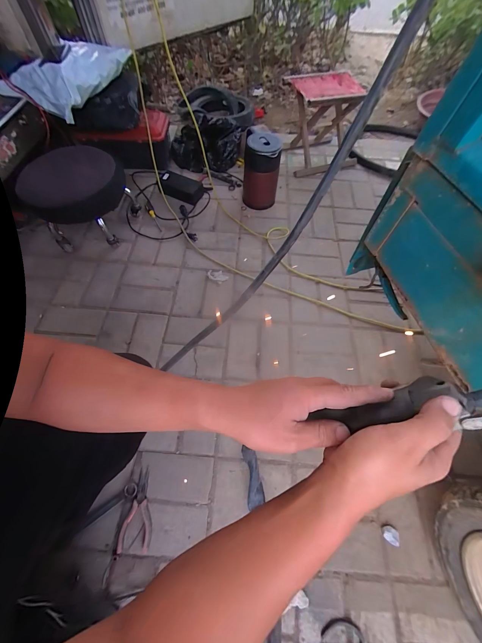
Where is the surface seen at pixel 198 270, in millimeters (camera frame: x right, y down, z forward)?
(-153, -183, 915)

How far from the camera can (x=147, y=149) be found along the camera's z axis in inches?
41.54

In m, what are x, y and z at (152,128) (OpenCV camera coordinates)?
(-0.366, -0.795, 1.040)

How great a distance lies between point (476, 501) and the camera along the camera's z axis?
1.395 feet

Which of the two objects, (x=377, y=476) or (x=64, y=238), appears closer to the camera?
(x=377, y=476)

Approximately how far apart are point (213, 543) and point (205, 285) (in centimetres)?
73.8

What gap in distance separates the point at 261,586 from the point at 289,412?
0.13 metres

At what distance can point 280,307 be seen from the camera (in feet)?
2.77

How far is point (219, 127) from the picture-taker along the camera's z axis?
48.67 inches

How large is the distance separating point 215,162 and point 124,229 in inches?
22.86

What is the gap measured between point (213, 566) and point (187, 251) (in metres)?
0.90

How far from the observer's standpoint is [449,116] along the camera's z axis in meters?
0.29

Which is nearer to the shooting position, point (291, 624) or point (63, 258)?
point (291, 624)

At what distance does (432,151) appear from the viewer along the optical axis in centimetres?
32.5

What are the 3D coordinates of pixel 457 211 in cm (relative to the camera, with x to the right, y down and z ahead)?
(27.6, -14.0, 32.2)

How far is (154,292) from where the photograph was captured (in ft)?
2.82

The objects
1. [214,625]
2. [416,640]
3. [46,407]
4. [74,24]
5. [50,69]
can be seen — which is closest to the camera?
[214,625]

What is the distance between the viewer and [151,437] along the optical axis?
25.74 inches

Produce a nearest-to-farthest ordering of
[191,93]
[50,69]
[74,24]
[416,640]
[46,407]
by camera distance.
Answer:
[46,407] → [416,640] → [50,69] → [74,24] → [191,93]

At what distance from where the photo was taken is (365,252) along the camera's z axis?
53.5 centimetres

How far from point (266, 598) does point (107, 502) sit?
55.2cm

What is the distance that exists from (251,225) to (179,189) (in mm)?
334

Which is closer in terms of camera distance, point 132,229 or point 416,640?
point 416,640
